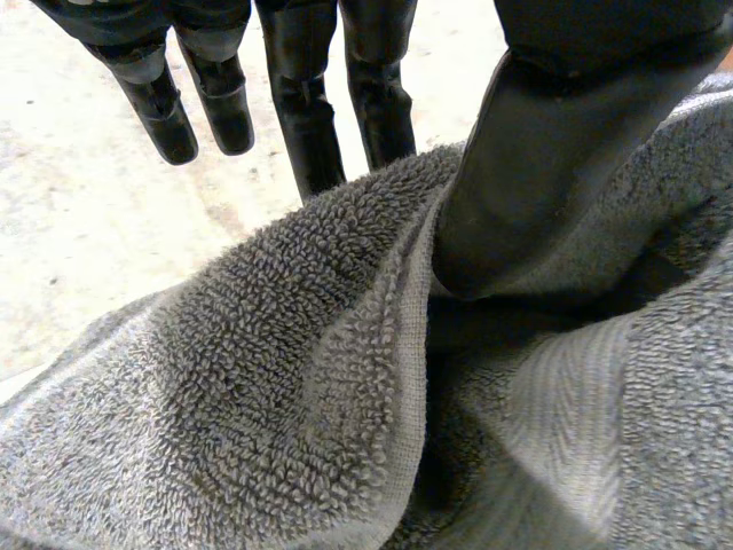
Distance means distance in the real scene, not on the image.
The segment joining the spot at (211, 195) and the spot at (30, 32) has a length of 0.283 metres.
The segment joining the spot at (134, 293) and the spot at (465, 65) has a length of 0.674 metres.
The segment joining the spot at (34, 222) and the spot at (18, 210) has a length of 0.022 metres.
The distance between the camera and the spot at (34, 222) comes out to 0.582 metres.
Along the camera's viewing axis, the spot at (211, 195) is 0.665 metres out.
